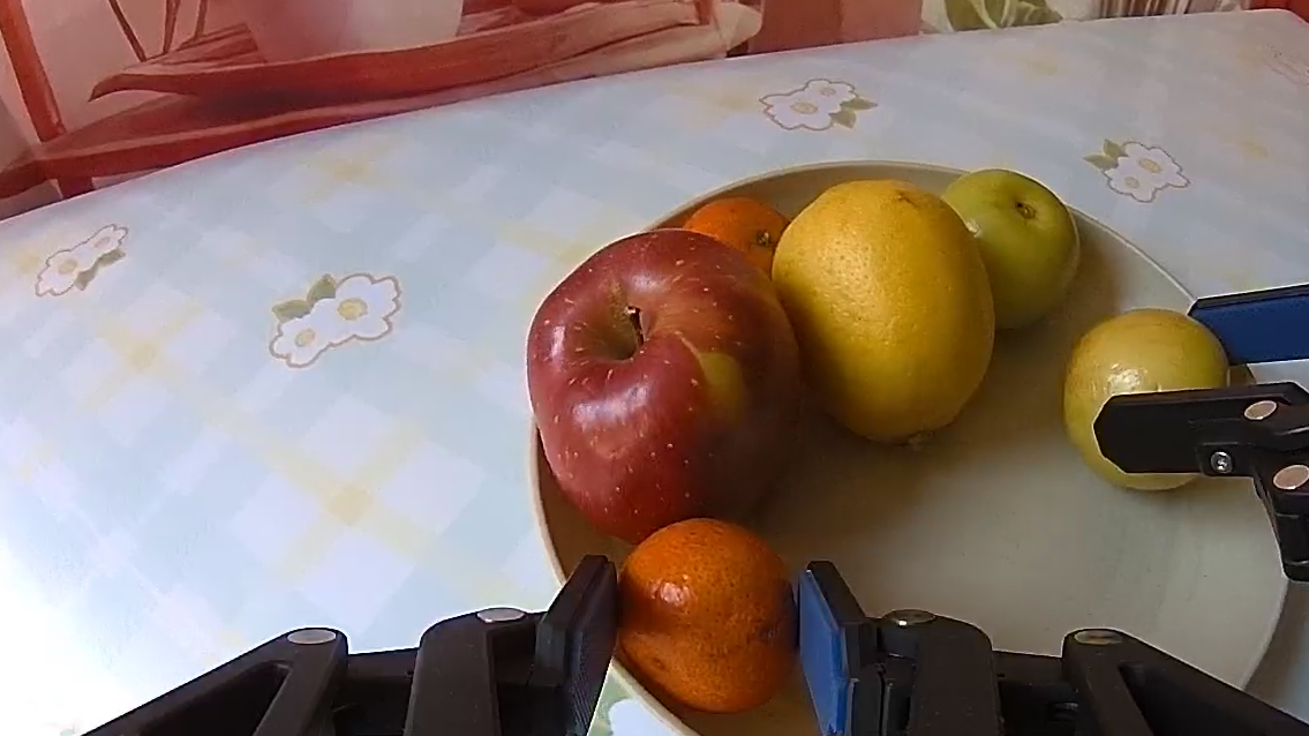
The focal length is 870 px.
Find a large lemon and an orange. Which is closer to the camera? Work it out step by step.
Large lemon: pixel (881, 278), depth ~ 19.5 cm
Orange: pixel (708, 601), depth ~ 14.7 cm
Comparison: 14.7 < 19.5
Closer to the camera: orange
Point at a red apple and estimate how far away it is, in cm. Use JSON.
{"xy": [663, 377], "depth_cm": 16.7}
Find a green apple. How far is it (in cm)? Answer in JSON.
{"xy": [1022, 231], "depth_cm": 22.3}
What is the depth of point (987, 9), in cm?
50.6
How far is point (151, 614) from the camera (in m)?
0.192
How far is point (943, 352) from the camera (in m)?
0.198
